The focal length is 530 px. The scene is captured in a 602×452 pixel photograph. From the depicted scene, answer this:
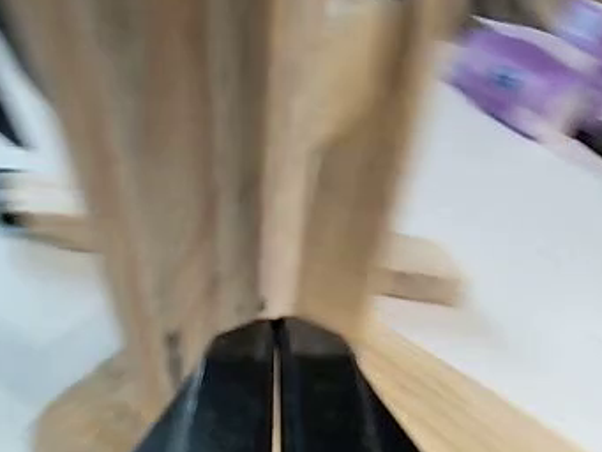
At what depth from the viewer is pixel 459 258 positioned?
1.179 feet

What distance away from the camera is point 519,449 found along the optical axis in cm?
22.3

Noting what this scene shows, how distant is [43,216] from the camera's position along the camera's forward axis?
25.2 centimetres

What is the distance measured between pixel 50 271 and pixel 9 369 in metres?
0.058

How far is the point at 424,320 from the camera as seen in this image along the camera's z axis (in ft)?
0.962

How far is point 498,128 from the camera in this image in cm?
60.6

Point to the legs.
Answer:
[203,92]

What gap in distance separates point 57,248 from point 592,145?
0.600m

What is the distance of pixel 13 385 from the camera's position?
18.4cm

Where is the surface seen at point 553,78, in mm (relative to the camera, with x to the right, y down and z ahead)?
(253, -144, 597)

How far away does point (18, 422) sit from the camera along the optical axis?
173 millimetres

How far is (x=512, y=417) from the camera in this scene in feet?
0.785

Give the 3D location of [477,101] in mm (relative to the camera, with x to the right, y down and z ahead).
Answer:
(196, -135, 651)
